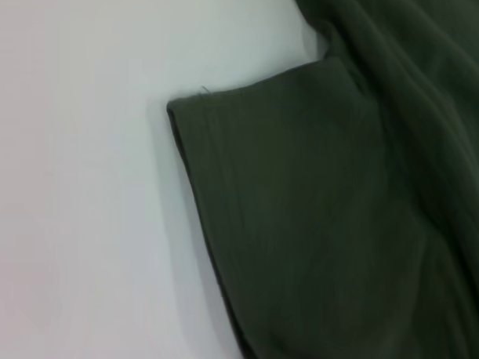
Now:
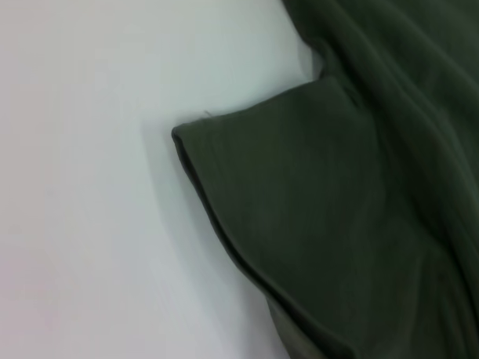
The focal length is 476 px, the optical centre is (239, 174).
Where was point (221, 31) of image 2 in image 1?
[222, 9]
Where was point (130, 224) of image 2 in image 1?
[128, 206]
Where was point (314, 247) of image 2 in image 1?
[316, 232]
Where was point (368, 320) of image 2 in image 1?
[370, 306]
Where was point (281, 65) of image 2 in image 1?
[284, 45]
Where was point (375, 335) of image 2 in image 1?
[377, 321]
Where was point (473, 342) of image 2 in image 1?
[477, 330]
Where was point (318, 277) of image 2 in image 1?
[320, 262]
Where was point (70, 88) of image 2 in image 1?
[66, 65]
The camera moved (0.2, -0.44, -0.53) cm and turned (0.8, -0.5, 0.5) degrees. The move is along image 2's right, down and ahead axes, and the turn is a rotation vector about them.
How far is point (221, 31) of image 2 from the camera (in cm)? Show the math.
Match in image 1: (222, 9)
Lens distortion: small
With the camera's turn undone = (222, 9) rotated by (-0.8, 0.5, -0.5) degrees = (225, 17)
Disparity in y = 17 − 31 = -14 px
Pixels from centre = 17 − 174 = -157 px
Depth = (focal length × move down − pixels from centre × move ahead) ÷ disparity = (476 × (-0.44) − (-157) × (-0.53)) ÷ (-14) = (-209.44 − 83.21) ÷ (-14) = -292.65 ÷ (-14) = 20.9 cm
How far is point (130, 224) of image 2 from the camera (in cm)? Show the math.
Match in image 1: (128, 206)
Lens distortion: small
With the camera's turn undone = (128, 206) rotated by (-0.8, 0.5, -0.5) degrees = (133, 214)
Disparity in y = 214 − 224 = -10 px
Pixels from centre = 214 − 174 = 40 px
Depth = (focal length × move down − pixels from centre × move ahead) ÷ disparity = (476 × (-0.44) − 40 × (-0.53)) ÷ (-10) = (-209.44 − (-21.2)) ÷ (-10) = -188.24 ÷ (-10) = 18.8 cm
